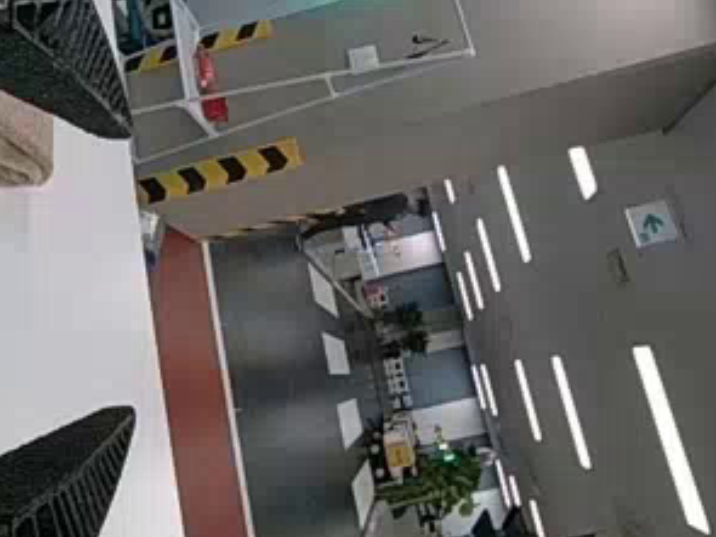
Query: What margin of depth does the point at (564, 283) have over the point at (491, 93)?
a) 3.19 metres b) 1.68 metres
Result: a
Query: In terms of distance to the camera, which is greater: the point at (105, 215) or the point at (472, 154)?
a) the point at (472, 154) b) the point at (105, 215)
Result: a
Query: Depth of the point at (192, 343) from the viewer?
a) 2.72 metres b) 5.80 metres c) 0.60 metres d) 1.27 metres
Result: a
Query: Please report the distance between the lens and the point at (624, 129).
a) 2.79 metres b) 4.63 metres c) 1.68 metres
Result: a
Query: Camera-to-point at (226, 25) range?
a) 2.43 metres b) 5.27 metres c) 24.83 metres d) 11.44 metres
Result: a
